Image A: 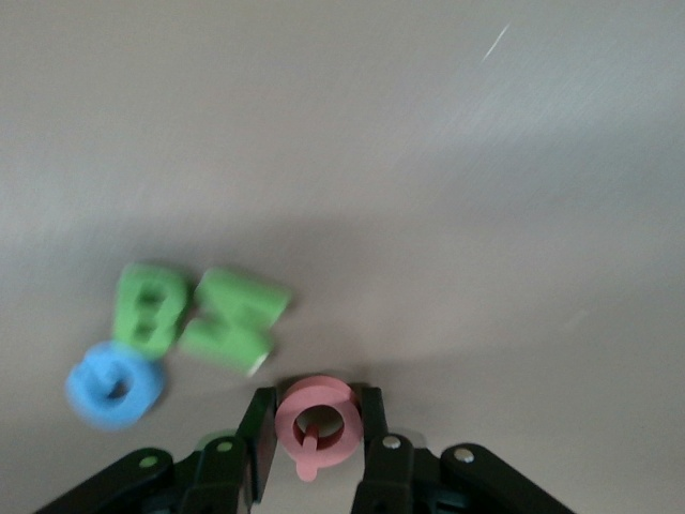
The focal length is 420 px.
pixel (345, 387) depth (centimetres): 14.7
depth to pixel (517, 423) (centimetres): 16.1
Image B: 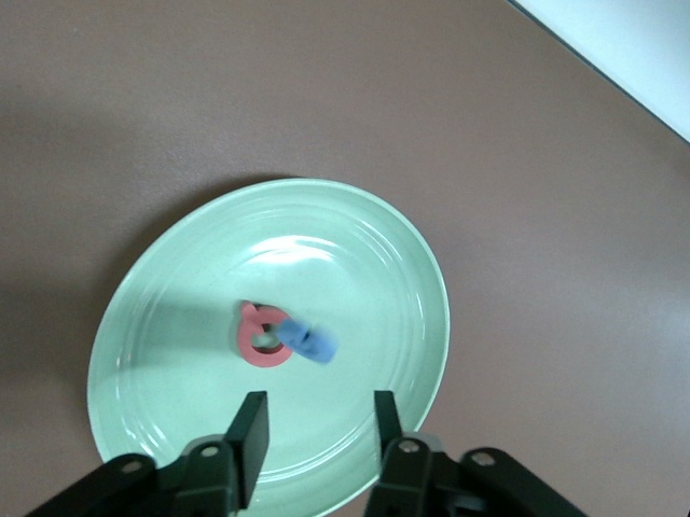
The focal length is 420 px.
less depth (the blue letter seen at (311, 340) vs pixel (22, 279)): pixel (22, 279)
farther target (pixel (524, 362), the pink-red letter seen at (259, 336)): pixel (524, 362)
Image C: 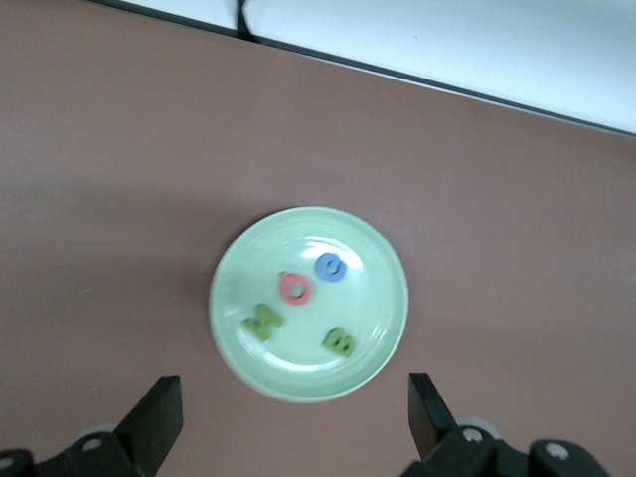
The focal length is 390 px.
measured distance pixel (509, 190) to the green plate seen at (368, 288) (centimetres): 19.3
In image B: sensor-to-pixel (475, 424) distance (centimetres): 32.7
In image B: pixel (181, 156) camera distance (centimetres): 19.6
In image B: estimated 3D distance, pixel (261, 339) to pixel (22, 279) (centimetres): 11.1
